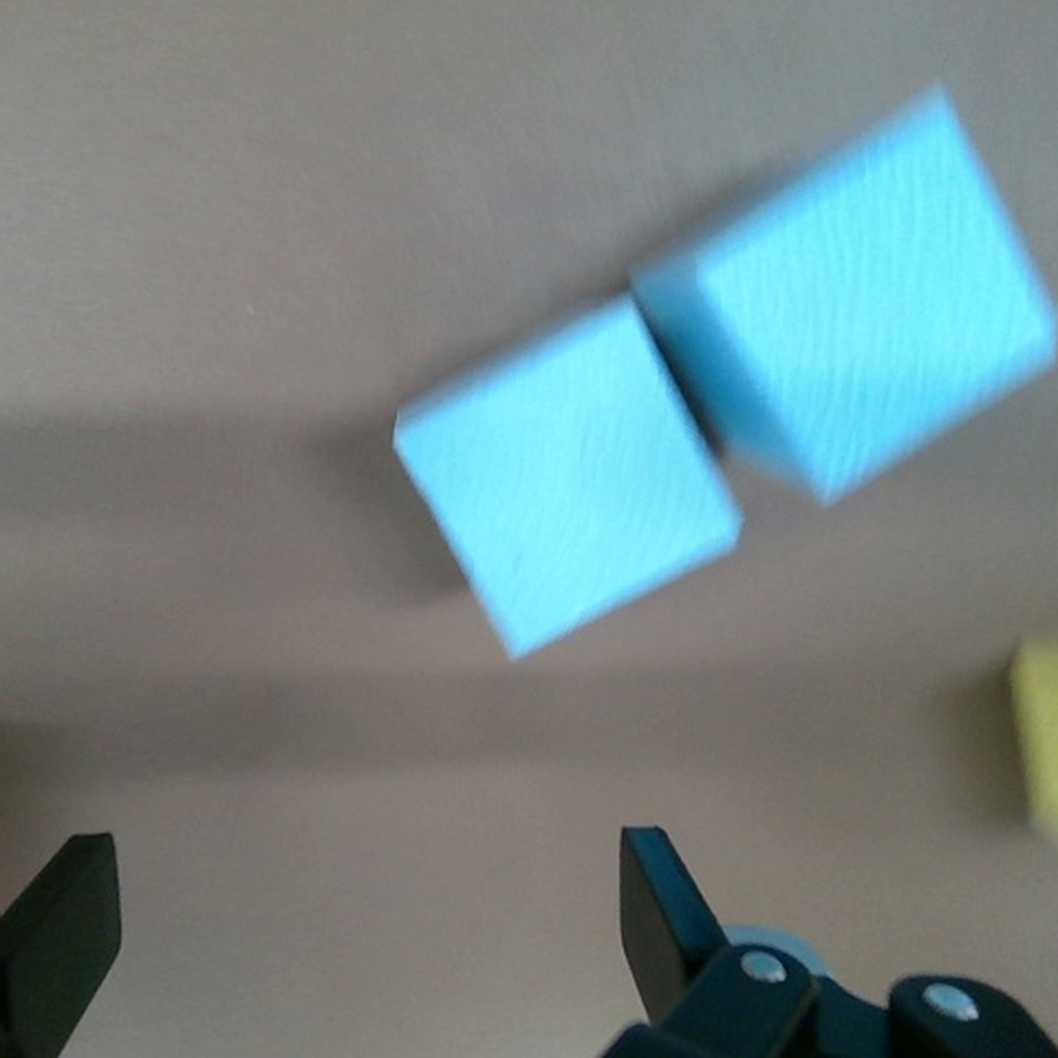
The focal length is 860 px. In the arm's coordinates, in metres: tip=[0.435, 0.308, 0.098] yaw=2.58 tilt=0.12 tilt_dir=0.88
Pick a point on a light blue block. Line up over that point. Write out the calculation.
Light blue block: pixel (565, 474)
Where the gripper would land: (392, 651)
Gap right in the image ≈ 0.042 m
Gap up in the image ≈ 0.064 m
Image right, in the arm's axes = (cos(yaw), sin(yaw)) = (cos(2.58), sin(2.58)) = (-0.846, 0.533)
Image up, in the arm's axes = (-sin(yaw), cos(yaw)) = (-0.533, -0.846)
Move = gap right × image right + gap up × image up = 0.042 × (-0.846, 0.533) + 0.064 × (-0.533, -0.846) = (-0.070, -0.032) m
Goal = tip + move = (0.435, 0.308) + (-0.070, -0.032) = (0.365, 0.276) m
Length of the move = √((-0.070)² + (-0.032)²) = 0.077 m
Lined up before moving (within 0.02 m)? 0.077 ≥ 0.02, so no
